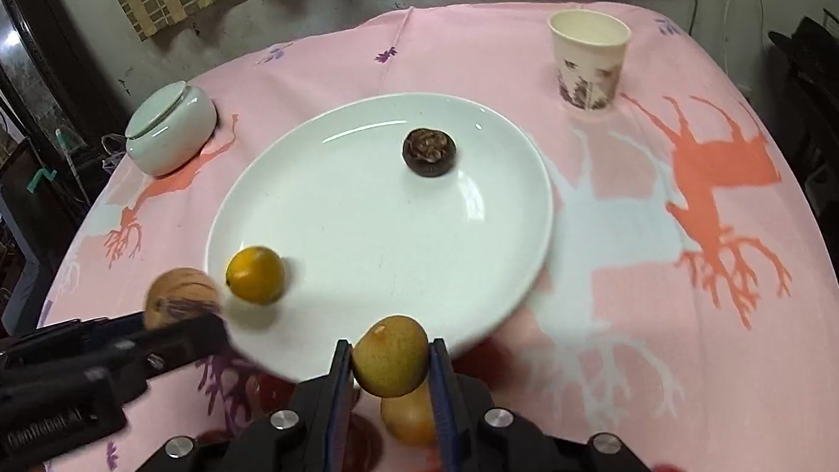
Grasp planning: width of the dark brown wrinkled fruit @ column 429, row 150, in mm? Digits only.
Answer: 41
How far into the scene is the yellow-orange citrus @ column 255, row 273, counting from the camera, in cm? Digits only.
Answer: 22
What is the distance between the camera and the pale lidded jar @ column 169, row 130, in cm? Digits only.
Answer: 37
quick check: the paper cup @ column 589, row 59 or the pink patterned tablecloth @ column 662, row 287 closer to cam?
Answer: pink patterned tablecloth
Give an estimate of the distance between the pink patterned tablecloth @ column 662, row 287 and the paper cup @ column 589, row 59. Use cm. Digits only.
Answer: 18
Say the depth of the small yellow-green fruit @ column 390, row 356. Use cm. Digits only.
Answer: 11
